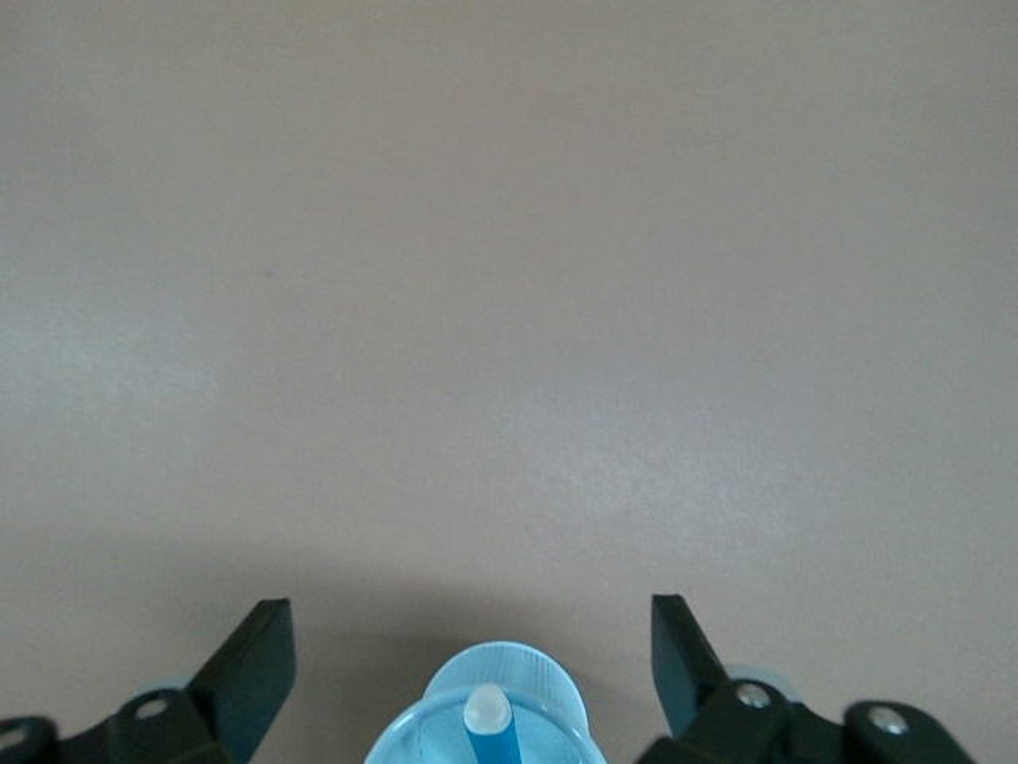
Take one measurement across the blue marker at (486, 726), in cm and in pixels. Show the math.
Real size ≈ 1.4 cm
Edge pixels: (468, 730), (514, 721)
Size in pixels = √((514 − 468)² + (730 − 721)²) = 47 px
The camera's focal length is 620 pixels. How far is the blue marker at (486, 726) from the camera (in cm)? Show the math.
Depth = focal length × real size / size in pixels = 620 × 1.4 / 47 = 18.5 cm
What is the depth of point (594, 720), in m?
0.287
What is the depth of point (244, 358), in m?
0.338
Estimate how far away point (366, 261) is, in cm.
35.0
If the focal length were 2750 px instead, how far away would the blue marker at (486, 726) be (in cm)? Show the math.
Depth = focal length × real size / size in pixels = 2750 × 1.4 / 47 = 81.9 cm
